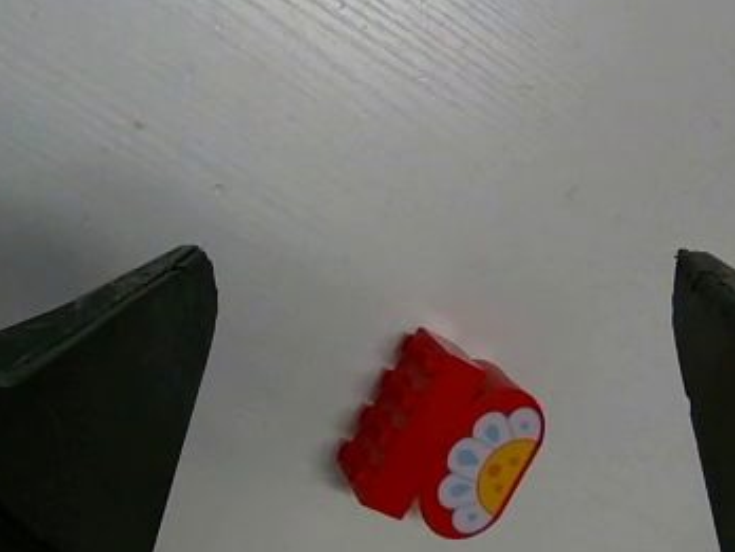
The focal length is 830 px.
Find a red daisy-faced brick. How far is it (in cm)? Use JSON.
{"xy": [440, 453], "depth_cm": 30.9}
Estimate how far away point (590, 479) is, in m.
0.378
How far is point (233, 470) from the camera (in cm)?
31.2
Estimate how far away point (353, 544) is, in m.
0.337
